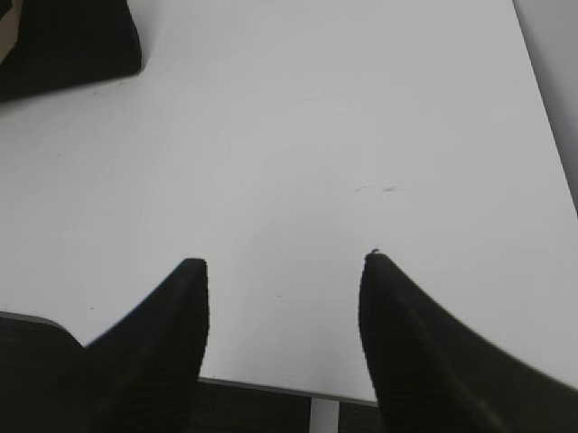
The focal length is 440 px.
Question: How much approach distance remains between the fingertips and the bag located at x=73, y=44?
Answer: Still 31 centimeters.

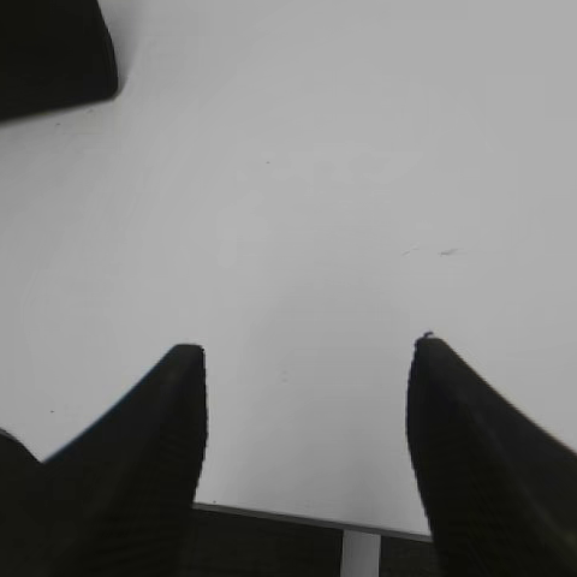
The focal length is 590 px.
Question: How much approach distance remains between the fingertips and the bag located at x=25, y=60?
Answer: Still 31 centimeters.

